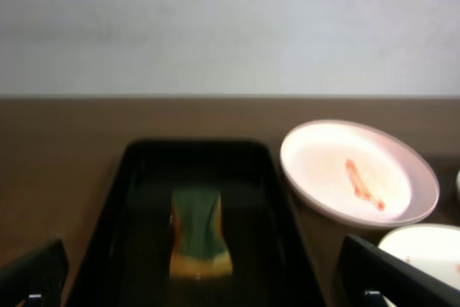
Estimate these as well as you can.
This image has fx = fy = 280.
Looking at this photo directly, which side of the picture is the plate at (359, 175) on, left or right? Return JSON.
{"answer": "right"}

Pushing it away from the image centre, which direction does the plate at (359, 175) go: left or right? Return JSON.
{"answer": "right"}

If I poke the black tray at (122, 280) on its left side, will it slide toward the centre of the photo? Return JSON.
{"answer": "yes"}

